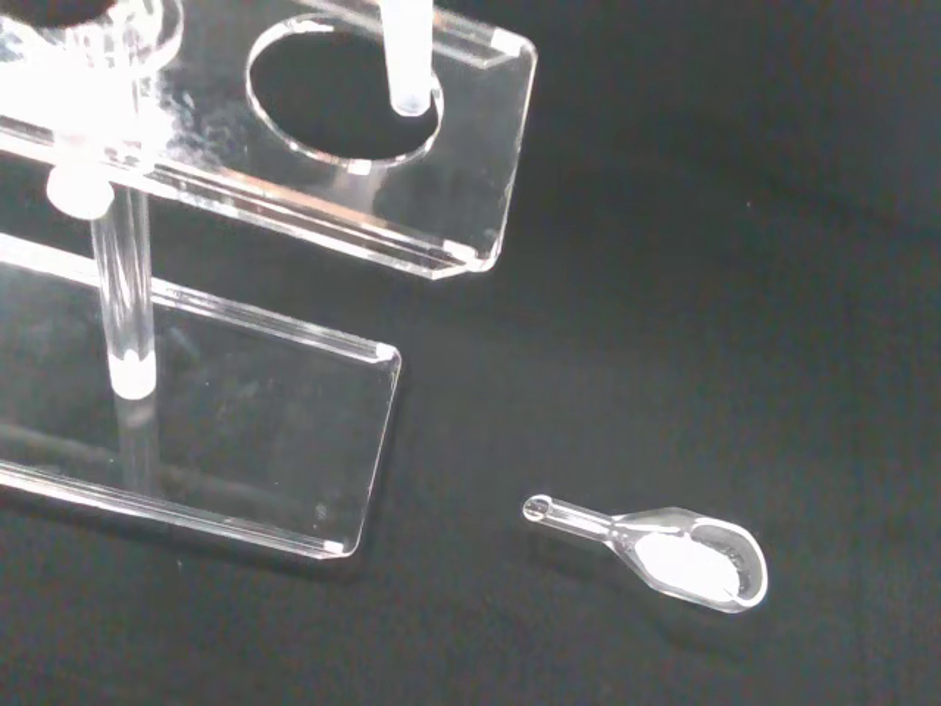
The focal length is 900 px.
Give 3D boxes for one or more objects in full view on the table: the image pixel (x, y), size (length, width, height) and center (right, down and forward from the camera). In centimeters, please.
1. clear glass scoop: [678, 552], [10.4, 3.0, 2.4], [7.4, 8.0, 37.0] cm

